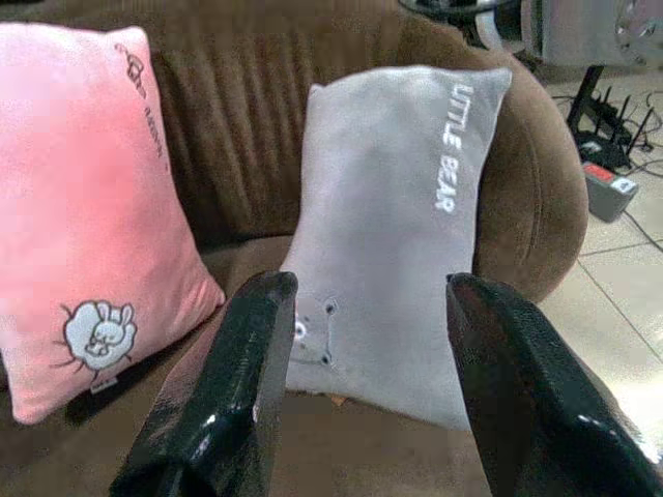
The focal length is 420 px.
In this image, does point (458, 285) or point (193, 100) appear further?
point (193, 100)

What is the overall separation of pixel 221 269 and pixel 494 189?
0.41m

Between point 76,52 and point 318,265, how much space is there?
0.33 meters

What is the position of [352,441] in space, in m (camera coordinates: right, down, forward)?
(0.018, 0.210, 0.458)

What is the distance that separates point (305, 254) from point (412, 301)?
12.9 centimetres

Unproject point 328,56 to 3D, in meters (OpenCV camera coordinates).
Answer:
(-0.010, -0.271, 0.592)

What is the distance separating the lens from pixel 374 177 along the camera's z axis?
18.49 inches

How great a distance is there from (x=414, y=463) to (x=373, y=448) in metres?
0.05

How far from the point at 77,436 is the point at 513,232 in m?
0.56

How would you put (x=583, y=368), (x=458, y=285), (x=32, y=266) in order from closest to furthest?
1. (x=583, y=368)
2. (x=458, y=285)
3. (x=32, y=266)

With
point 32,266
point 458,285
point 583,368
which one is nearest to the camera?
point 583,368

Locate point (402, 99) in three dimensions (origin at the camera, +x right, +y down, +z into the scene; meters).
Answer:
(0.077, -0.173, 0.489)

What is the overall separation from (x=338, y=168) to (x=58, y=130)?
28.6cm

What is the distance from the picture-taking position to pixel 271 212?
67.2cm

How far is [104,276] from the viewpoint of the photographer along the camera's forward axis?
17.06 inches

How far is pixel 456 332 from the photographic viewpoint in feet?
0.33

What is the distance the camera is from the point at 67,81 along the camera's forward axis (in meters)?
0.42

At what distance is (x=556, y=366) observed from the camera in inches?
2.49

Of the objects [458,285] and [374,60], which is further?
[374,60]

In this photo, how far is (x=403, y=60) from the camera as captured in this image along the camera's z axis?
57.6cm

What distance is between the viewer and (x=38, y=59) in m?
0.40

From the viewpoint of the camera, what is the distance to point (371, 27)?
581 mm

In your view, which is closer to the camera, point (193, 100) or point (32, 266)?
point (32, 266)
